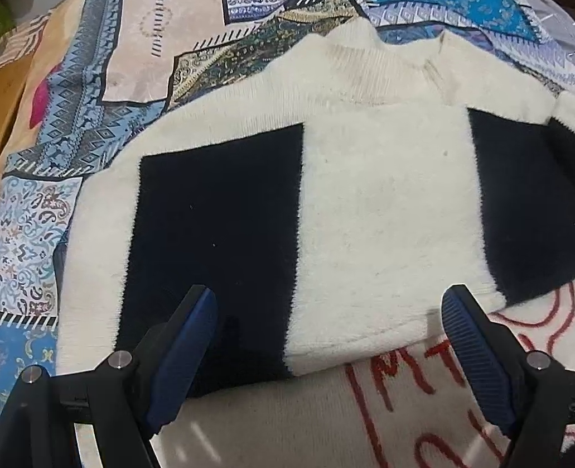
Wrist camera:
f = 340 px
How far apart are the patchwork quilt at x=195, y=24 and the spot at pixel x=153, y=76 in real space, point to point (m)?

The distance is about 0.097 m.

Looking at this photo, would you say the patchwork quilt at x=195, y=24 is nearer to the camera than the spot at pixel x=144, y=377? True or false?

False

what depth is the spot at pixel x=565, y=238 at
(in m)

It's 0.147 m away.

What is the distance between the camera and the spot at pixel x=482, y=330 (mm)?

I'd estimate 82 mm.

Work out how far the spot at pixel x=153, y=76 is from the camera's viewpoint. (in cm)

Somewhere near 38.0 cm.

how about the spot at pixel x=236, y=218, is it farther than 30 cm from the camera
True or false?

False

